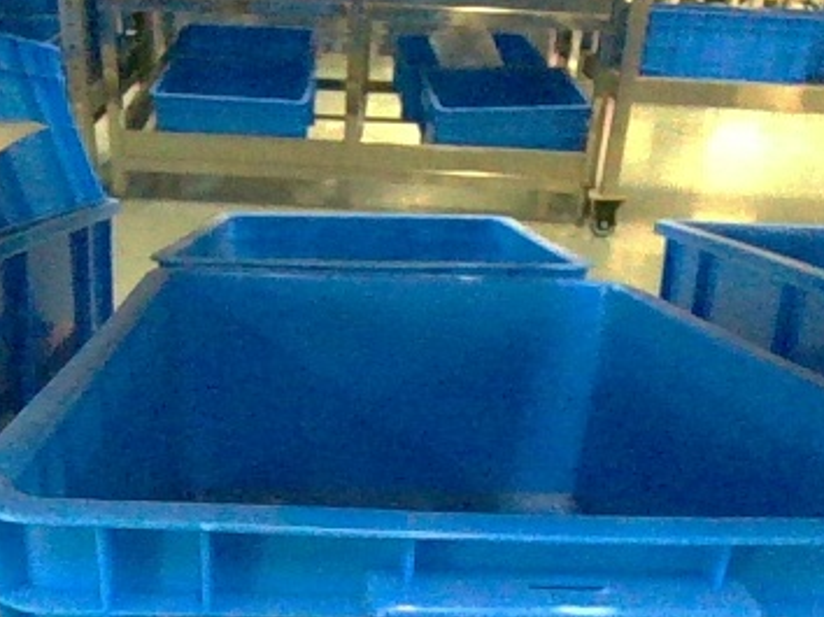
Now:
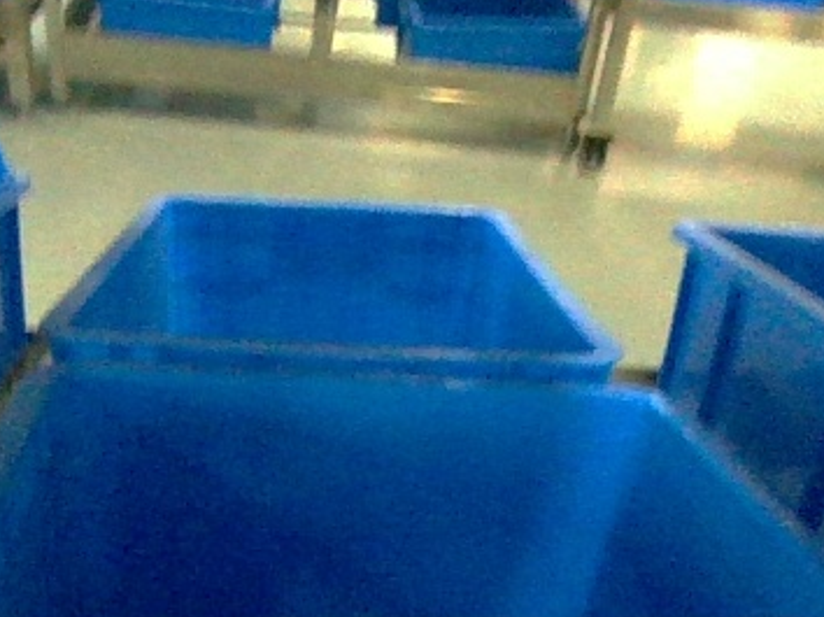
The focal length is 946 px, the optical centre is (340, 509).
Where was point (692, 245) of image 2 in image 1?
[669, 233]
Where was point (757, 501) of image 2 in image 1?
[682, 315]
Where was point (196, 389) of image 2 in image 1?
[272, 284]
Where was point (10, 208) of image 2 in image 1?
[105, 219]
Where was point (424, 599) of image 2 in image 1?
[449, 458]
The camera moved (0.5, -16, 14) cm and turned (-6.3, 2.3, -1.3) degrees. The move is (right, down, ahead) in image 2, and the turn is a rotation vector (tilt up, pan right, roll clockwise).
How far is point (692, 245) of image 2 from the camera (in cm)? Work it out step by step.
Same point in image 1: (669, 233)
Lens distortion: small
With the camera's turn undone = (669, 233) rotated by (6.3, -2.3, 1.3) degrees = (646, 128)
Shift in y = 128 − 245 = -117 px
Pixels from centre = 128 − 509 = -381 px
Depth = (focal length × move down − pixels from centre × move ahead) ÷ shift = (946 × (-16) − (-381) × 14) ÷ (-117) = (-15136 − (-5334)) ÷ (-117) = -9802 ÷ (-117) = 83.8 cm
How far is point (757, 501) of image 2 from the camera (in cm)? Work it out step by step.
Same point in image 1: (682, 315)
Lens distortion: small
With the camera's turn undone = (682, 315) rotated by (6.3, -2.3, 1.3) degrees = (654, 215)
Shift in y = 215 − 501 = -286 px
Pixels from centre = 215 − 509 = -294 px
Depth = (focal length × move down − pixels from centre × move ahead) ÷ shift = (946 × (-16) − (-294) × 14) ÷ (-286) = (-15136 − (-4116)) ÷ (-286) = -11020 ÷ (-286) = 38.5 cm
